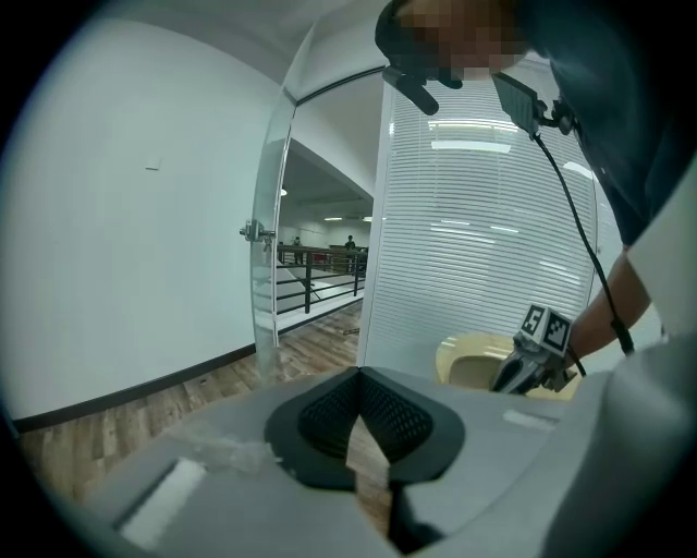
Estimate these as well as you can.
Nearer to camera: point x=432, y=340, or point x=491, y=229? Point x=491, y=229 sits closer.
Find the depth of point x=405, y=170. Approximately 71.0 cm.
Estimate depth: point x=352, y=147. 212.4 cm from the camera.
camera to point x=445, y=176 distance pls Somewhere near 63.4 cm.
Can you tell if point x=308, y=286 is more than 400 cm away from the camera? nope
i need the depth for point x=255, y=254 Looks like 50.1 cm.
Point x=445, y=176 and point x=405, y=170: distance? My estimate is 19.8 cm.
